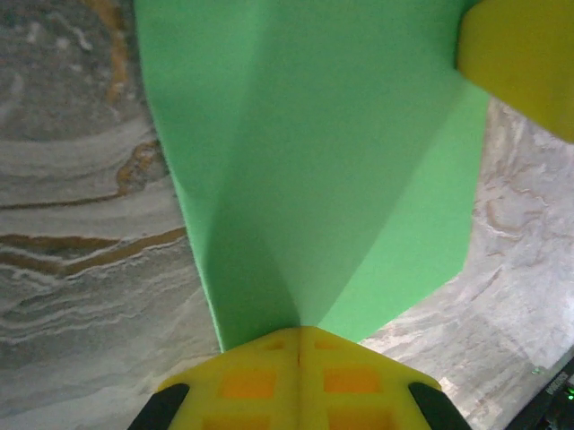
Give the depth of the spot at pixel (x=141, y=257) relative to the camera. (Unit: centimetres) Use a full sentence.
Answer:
From where the picture was taken, the spot at pixel (x=141, y=257) is about 6.2 cm away.
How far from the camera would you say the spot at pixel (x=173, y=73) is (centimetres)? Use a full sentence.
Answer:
The camera is separated from the spot at pixel (x=173, y=73) by 5.4 cm.
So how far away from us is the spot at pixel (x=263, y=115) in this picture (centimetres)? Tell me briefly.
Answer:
The depth of the spot at pixel (x=263, y=115) is 6.5 cm.
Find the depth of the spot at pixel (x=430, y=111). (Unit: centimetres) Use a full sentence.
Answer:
The camera sees the spot at pixel (x=430, y=111) at a depth of 9.3 cm.
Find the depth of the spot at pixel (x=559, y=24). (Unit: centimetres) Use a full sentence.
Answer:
In camera coordinates, the spot at pixel (x=559, y=24) has a depth of 6.5 cm.
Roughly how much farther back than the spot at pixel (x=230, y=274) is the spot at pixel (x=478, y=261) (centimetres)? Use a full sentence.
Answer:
The depth offset of the spot at pixel (x=478, y=261) relative to the spot at pixel (x=230, y=274) is 7.3 cm.
